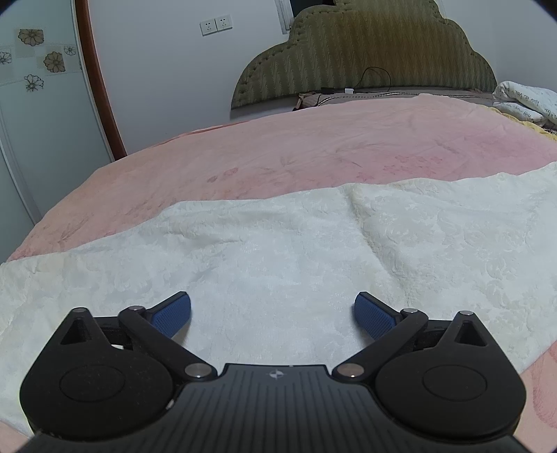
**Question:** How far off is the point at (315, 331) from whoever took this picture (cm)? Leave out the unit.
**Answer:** 14.2

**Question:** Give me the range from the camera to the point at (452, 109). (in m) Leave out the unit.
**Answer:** 0.550

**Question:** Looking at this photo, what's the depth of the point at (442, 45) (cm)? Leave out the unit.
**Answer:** 114.3

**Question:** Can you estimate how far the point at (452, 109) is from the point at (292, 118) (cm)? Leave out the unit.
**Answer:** 47.2

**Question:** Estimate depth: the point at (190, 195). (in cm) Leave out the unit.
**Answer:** 35.0

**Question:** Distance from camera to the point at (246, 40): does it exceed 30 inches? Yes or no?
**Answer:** Yes

